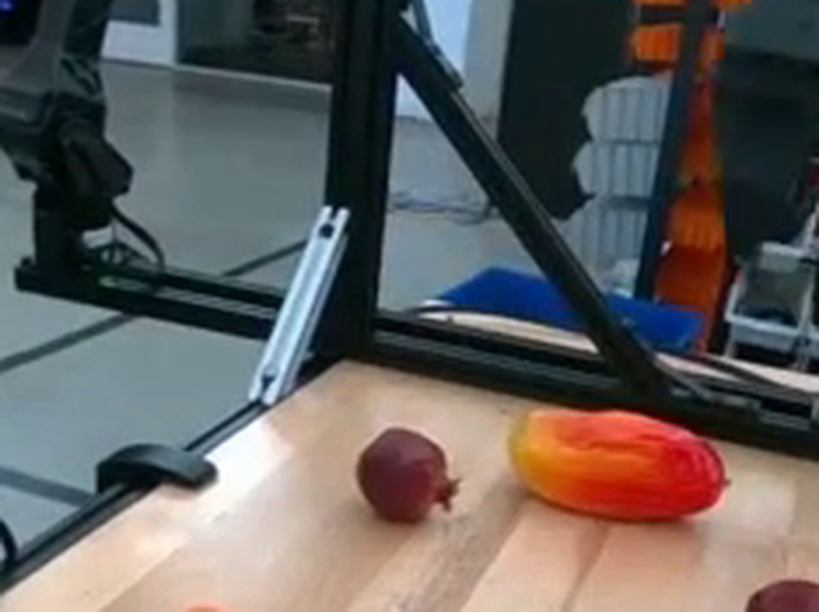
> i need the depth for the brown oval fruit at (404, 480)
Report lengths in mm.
587 mm
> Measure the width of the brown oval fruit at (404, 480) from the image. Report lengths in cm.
4.6 cm
